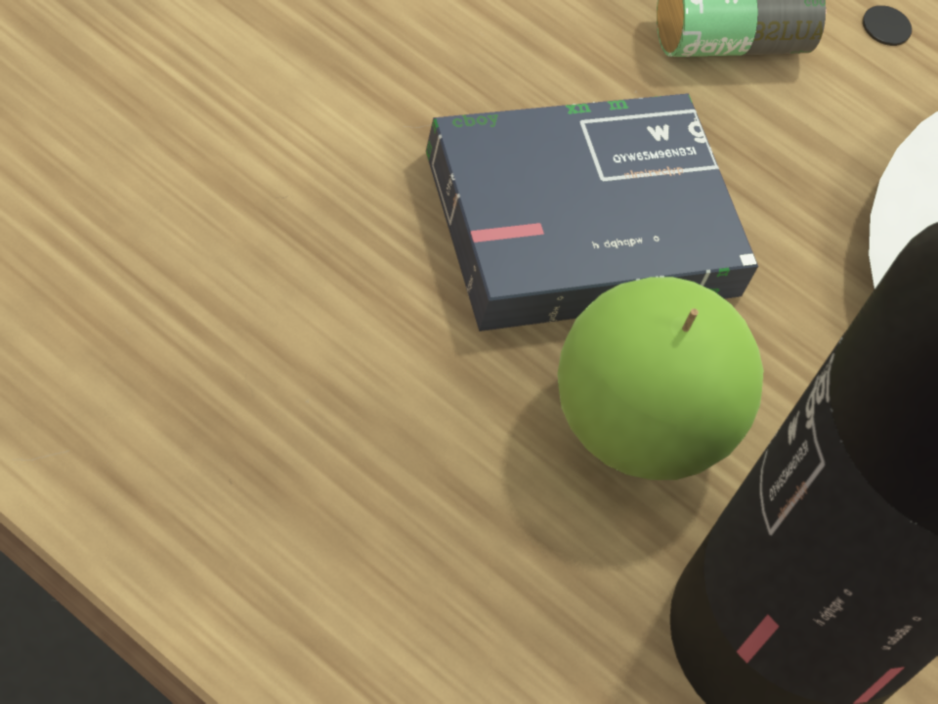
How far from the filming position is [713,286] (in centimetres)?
59.3

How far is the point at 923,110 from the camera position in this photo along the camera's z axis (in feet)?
2.206

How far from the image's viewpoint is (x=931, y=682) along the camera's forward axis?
21.10 inches

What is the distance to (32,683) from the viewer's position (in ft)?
4.710

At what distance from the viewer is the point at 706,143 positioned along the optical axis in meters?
0.614

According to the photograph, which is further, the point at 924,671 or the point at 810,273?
the point at 810,273

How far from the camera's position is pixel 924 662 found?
0.464 m

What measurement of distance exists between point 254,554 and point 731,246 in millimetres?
207

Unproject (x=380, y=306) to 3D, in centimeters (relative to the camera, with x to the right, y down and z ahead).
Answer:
(-3.2, -1.6, 57.7)

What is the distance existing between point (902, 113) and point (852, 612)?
0.986 feet

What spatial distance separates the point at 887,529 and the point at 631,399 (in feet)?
0.420

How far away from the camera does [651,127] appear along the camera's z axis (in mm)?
614

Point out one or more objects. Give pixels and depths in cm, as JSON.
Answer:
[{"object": "coin", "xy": [886, 25], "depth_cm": 69.2}]

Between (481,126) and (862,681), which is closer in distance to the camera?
(862,681)

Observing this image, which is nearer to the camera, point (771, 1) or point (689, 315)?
point (689, 315)

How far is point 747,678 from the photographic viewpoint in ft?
1.607

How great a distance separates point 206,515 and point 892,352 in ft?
0.802

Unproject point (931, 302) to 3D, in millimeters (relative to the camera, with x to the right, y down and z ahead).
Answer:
(104, -11, 364)
